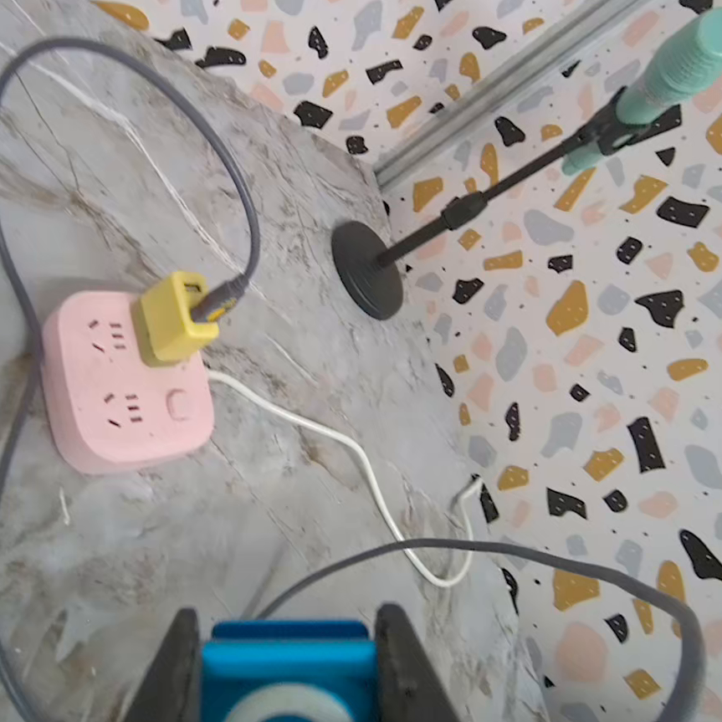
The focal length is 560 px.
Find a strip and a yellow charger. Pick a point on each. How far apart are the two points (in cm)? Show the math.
Strip: at (130, 406), depth: about 31.9 cm
Yellow charger: at (175, 318), depth: about 31.7 cm
Offset across the image: about 5.3 cm
Depth offset = 31.9 - 31.7 = 0.2 cm
Distance = sqrt(offset across the image^2 + depth offset^2) = sqrt(5.3^2 + 0.2^2) = 5.3 cm
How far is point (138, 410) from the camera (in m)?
0.32
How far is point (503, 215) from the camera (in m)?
0.71
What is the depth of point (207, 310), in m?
0.31
